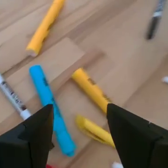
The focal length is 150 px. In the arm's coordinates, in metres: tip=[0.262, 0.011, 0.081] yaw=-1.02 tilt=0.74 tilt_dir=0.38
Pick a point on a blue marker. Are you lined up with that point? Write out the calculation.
Blue marker: at (60, 128)
Going straight down, the gripper lands at: (66, 125)
Gap right in the picture ≈ -0.007 m
Gap up in the picture ≈ -0.003 m
Picture right, in the arm's axes = (cos(yaw), sin(yaw)) = (cos(-1.02), sin(-1.02)) = (0.523, -0.852)
Picture up, in the arm's axes = (-sin(yaw), cos(yaw)) = (0.852, 0.523)
Move = gap right * picture right + gap up * picture up = -0.007 * (0.523, -0.852) + (-0.003) * (0.852, 0.523) = (-0.006, 0.004) m
Target = tip + move = (0.262, 0.011) + (-0.006, 0.004) = (0.256, 0.015) m
Distance to move = sqrt((-0.006)^2 + 0.004^2) = 0.007 m
Lined up (within 0.02 m)? 0.007 < 0.02, so yes
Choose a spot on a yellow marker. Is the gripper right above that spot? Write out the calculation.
Yellow marker: at (95, 130)
Going straight down, the gripper lands at: (66, 125)
Gap right in the picture ≈ 0.038 m
Gap up in the picture ≈ -0.006 m
Picture right, in the arm's axes = (cos(yaw), sin(yaw)) = (cos(-1.02), sin(-1.02)) = (0.523, -0.852)
Picture up, in the arm's axes = (-sin(yaw), cos(yaw)) = (0.852, 0.523)
Move = gap right * picture right + gap up * picture up = 0.038 * (0.523, -0.852) + (-0.006) * (0.852, 0.523) = (0.015, -0.036) m
Target = tip + move = (0.262, 0.011) + (0.015, -0.036) = (0.277, -0.025) m
Distance to move = sqrt(0.015^2 + (-0.036)^2) = 0.039 m
Lined up (within 0.02 m)? 0.039 >= 0.02, so no
